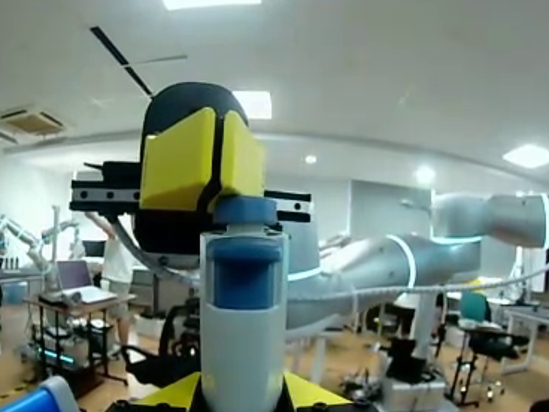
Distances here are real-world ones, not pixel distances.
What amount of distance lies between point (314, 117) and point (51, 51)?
2.675 meters

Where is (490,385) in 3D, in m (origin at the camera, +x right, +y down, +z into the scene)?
(2.140, 1.566, 2.142)

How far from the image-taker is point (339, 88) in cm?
274.8

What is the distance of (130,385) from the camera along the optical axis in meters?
1.992

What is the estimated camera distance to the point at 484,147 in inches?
132.15

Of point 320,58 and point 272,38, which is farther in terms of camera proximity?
point 320,58

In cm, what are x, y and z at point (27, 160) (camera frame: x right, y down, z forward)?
(-417.2, -98.1, 422.5)

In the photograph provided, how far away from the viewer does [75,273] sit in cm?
191.1

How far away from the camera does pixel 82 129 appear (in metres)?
3.617

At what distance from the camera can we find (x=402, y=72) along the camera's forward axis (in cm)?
230.2

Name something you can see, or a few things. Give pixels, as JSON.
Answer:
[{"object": "pipette", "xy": [240, 388]}]

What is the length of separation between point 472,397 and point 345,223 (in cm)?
357.1

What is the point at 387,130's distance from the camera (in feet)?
11.604

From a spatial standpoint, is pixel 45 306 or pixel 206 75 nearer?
pixel 45 306

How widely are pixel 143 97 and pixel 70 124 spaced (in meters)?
1.368

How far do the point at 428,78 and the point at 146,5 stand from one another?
2.167 meters

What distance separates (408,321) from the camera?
381.8 centimetres
